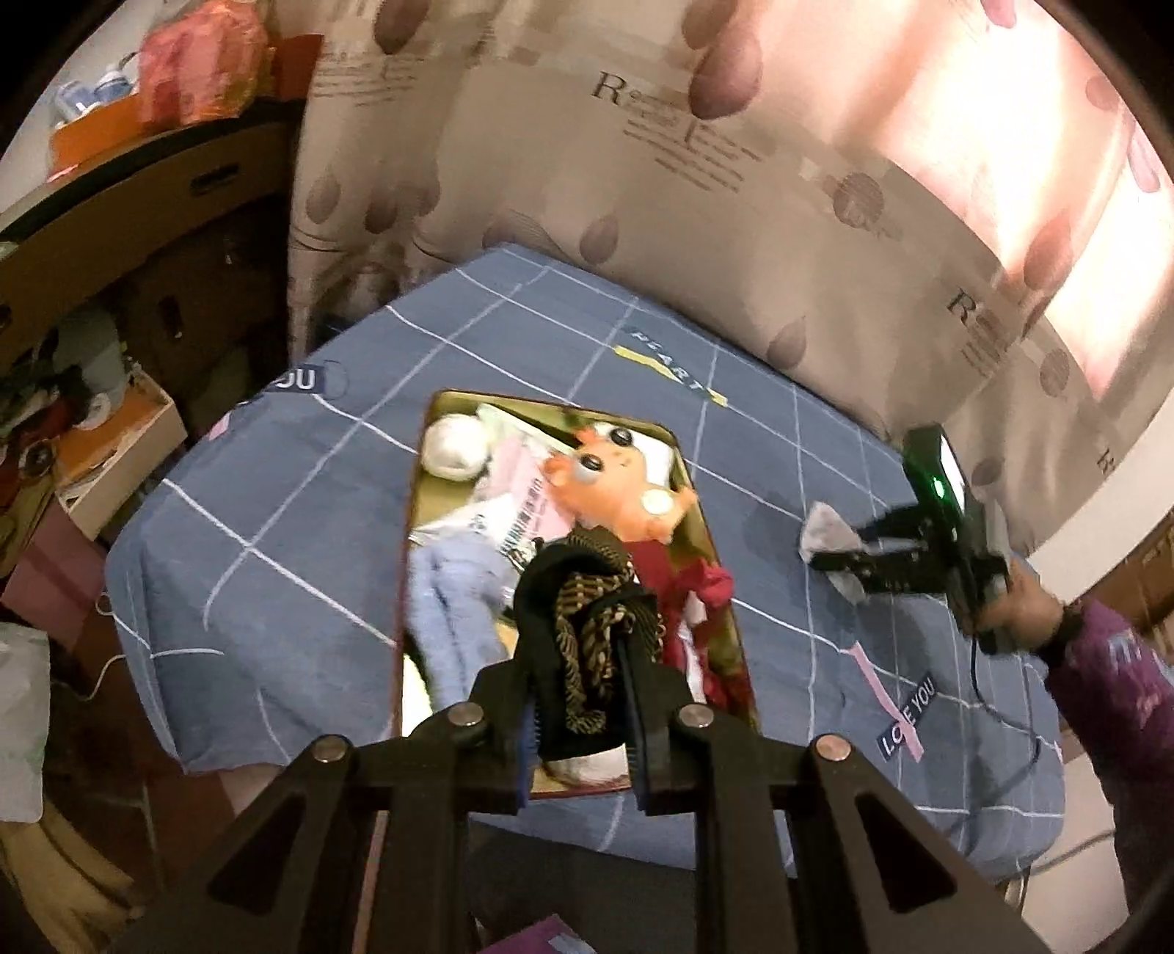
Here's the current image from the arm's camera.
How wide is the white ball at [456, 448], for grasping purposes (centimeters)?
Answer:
Maybe 4.6 cm.
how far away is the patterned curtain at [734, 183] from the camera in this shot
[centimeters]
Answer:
About 39.4 cm.
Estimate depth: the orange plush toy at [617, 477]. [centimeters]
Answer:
It's about 25.4 cm away.
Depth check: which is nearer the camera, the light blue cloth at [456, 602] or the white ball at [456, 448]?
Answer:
Going with the light blue cloth.
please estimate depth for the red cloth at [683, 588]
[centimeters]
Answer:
About 19.5 cm.
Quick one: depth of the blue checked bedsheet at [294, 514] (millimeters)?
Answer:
Approximately 244 mm.
